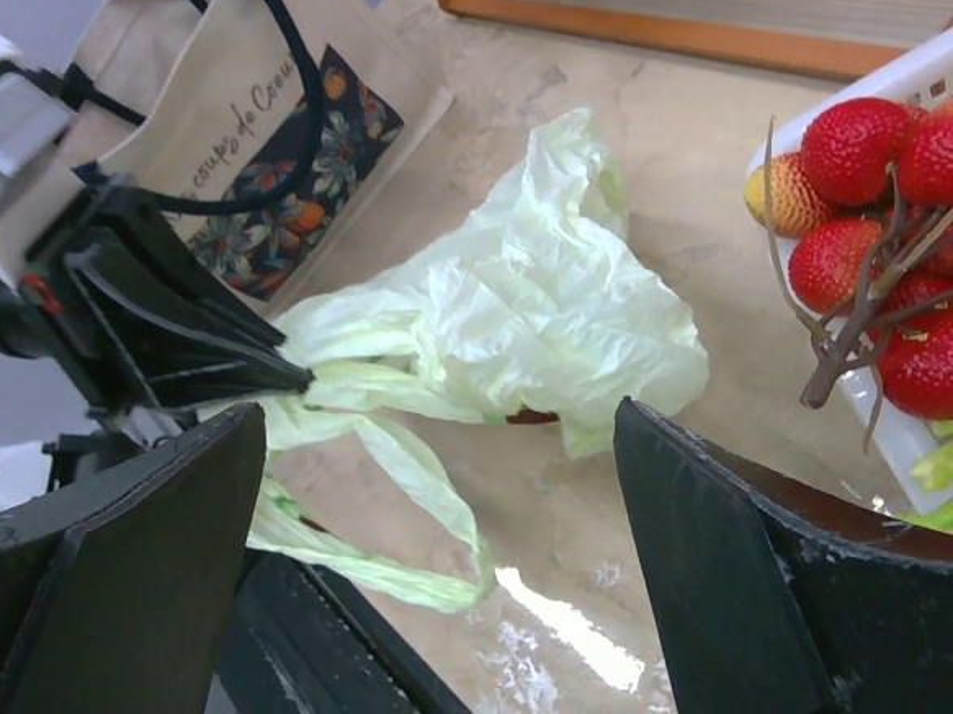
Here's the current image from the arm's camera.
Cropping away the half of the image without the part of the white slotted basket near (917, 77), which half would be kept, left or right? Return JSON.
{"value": "right"}
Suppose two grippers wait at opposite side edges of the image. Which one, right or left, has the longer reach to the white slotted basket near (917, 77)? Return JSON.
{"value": "left"}
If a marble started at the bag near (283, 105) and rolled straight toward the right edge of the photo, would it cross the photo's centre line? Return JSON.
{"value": "yes"}
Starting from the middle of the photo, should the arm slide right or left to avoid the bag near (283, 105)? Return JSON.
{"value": "right"}
